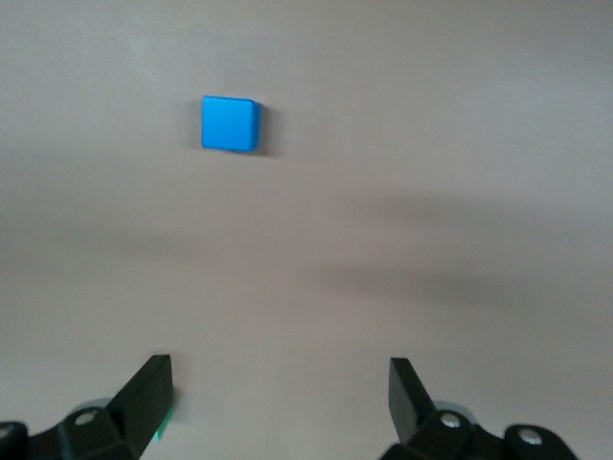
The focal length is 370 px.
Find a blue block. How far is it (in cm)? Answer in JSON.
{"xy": [231, 120], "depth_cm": 35.1}
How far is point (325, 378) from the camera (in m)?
0.49
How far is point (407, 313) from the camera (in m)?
0.46
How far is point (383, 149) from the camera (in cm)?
40.2
